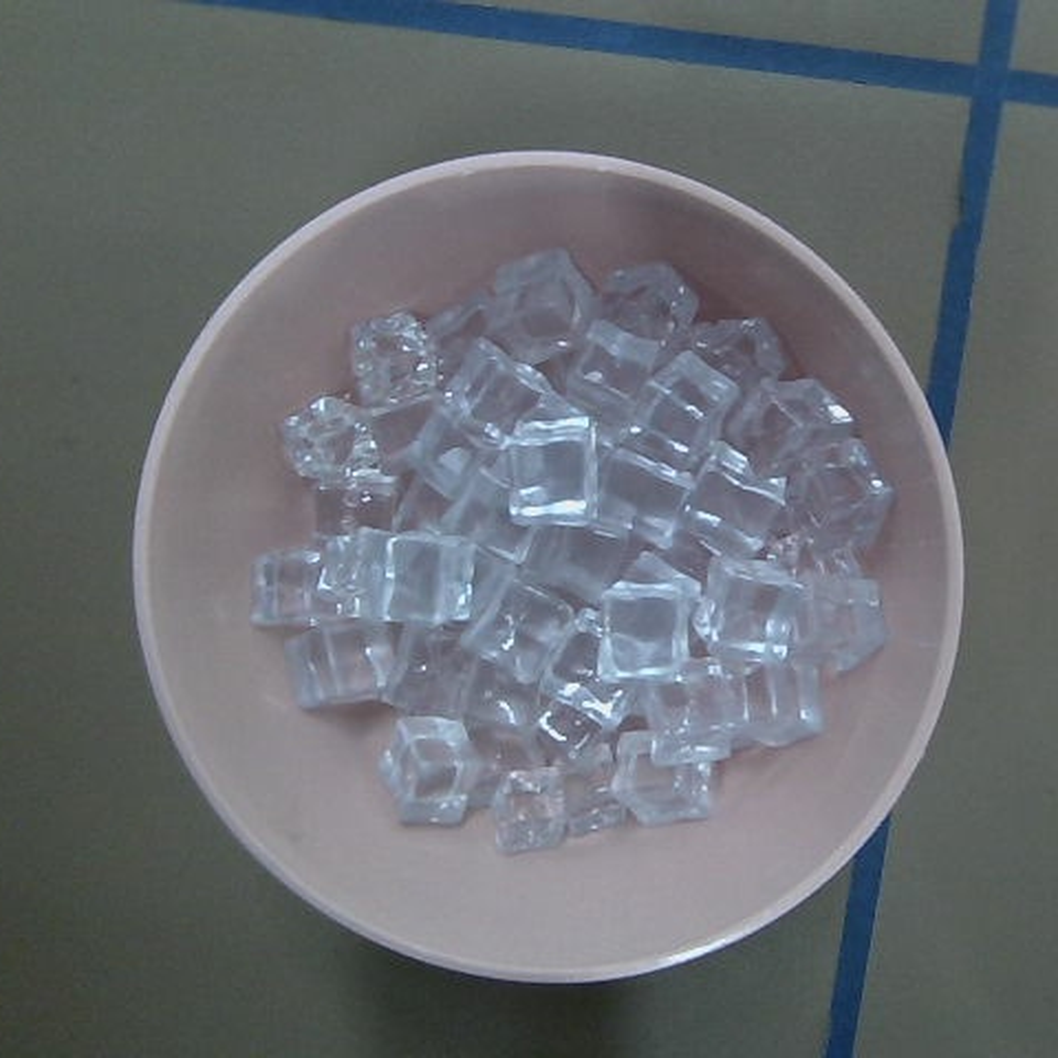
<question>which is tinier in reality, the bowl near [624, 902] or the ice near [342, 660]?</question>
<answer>the ice</answer>
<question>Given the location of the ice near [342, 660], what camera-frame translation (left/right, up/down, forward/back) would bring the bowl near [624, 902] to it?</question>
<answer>3.3 inches left, 2.5 inches up, 0.7 inches forward</answer>
